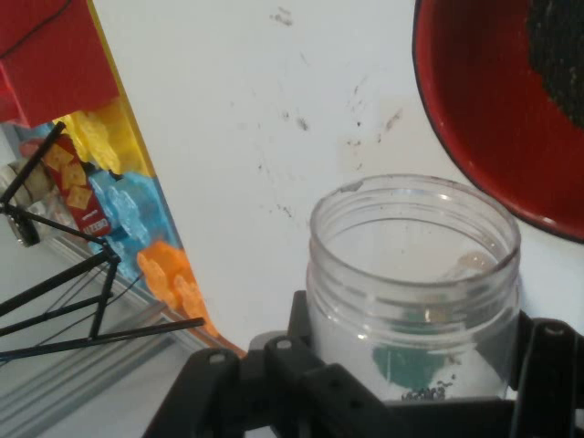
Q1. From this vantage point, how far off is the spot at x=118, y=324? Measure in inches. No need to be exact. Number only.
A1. 43

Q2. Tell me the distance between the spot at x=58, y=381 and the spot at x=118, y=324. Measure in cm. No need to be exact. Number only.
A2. 15

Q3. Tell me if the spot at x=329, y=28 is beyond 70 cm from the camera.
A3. No.

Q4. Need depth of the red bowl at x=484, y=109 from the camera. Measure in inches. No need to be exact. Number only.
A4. 10

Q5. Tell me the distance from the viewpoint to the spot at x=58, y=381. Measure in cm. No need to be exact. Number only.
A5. 100

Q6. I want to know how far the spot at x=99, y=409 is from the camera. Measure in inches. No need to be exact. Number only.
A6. 39

